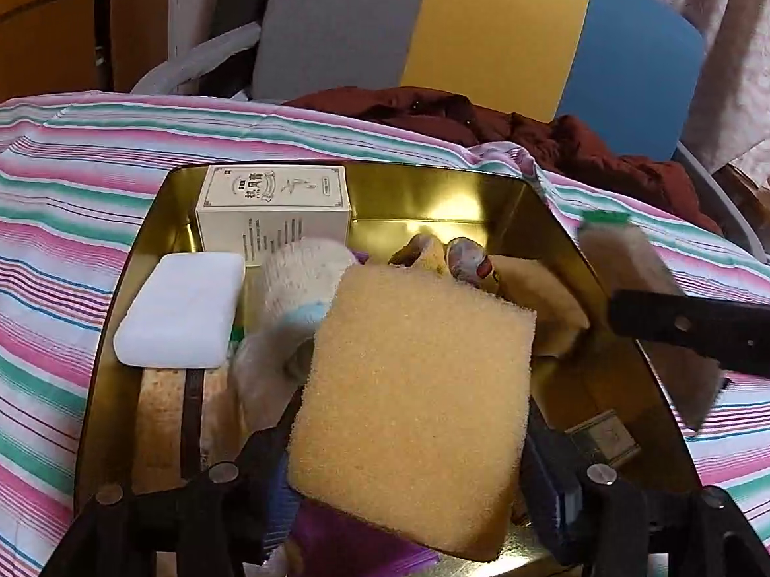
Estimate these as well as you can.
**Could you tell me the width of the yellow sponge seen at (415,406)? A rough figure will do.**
Around 52 mm across.

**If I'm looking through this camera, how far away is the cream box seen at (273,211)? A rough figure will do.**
The camera is 232 mm from the cream box seen at (273,211).

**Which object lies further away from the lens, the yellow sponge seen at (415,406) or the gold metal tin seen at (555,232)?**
The gold metal tin is farther.

